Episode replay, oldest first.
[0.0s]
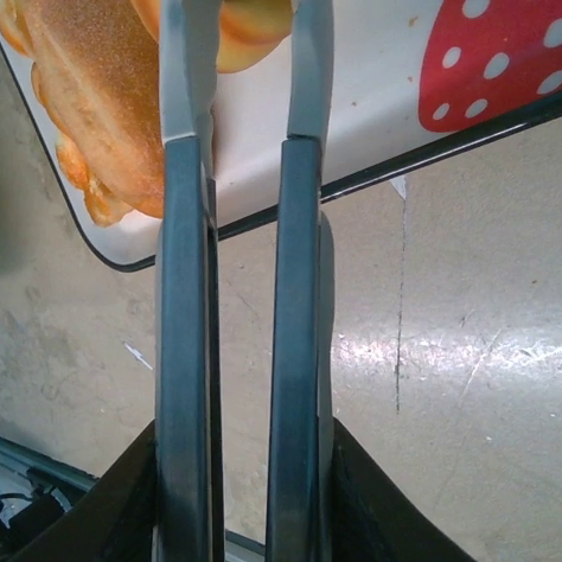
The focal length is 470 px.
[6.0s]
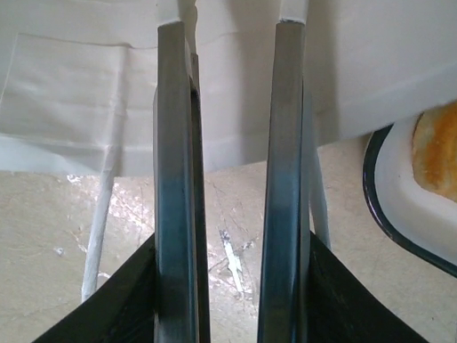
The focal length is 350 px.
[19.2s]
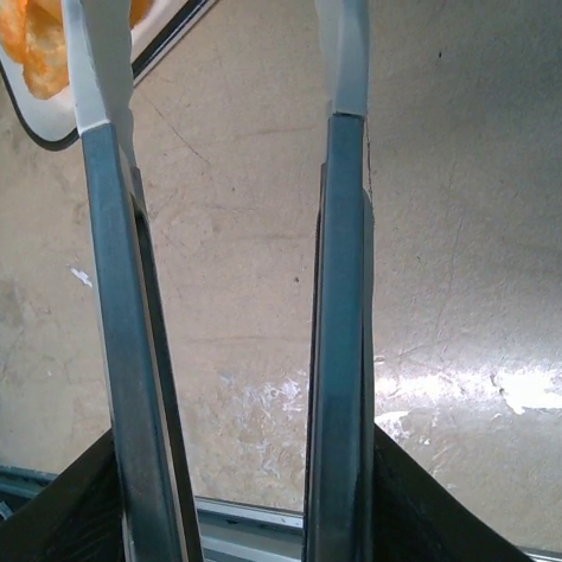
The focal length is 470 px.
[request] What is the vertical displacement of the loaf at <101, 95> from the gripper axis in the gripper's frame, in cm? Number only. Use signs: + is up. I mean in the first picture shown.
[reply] 5.3
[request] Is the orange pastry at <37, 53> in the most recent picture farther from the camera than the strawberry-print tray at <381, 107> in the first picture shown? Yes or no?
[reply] yes
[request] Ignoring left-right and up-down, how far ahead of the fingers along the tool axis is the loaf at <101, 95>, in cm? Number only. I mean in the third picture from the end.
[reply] 13.4
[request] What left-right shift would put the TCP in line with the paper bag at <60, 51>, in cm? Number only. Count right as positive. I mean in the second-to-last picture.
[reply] -10.1
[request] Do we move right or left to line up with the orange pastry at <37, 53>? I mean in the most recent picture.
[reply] left
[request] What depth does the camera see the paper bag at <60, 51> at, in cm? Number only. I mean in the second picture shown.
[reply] 20.2
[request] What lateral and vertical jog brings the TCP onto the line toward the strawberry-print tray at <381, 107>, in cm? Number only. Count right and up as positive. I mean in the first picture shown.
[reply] 5.0, 5.1
